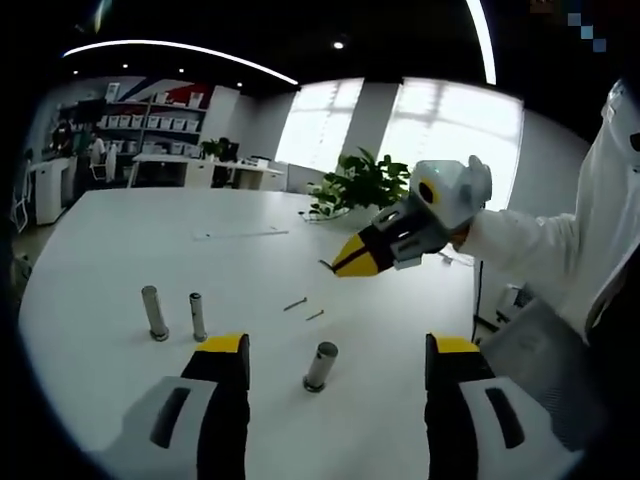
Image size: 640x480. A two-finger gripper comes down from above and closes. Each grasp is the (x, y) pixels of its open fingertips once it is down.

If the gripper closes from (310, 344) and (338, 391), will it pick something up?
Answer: Yes

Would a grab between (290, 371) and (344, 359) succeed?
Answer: Yes

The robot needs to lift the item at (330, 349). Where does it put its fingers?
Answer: [[301, 359], [340, 375]]

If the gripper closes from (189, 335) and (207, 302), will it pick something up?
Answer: Yes

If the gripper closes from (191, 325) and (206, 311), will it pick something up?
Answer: Yes

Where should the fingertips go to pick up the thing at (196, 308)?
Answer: [[183, 317], [212, 316]]

